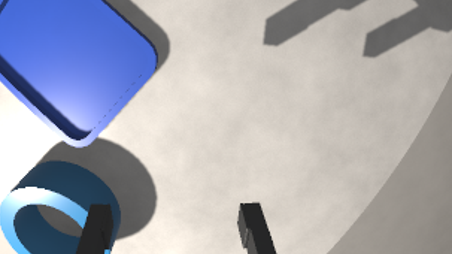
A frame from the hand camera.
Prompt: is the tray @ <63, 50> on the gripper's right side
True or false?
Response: False

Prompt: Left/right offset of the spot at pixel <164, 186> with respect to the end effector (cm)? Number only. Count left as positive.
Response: 0.9

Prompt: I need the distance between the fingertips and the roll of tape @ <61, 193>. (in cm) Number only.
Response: 12.0

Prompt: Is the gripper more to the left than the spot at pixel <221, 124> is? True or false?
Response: True

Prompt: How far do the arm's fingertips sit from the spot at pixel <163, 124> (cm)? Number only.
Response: 11.1

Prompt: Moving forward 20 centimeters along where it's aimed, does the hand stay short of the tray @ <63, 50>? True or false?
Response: False

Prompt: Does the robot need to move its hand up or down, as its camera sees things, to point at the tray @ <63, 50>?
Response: up

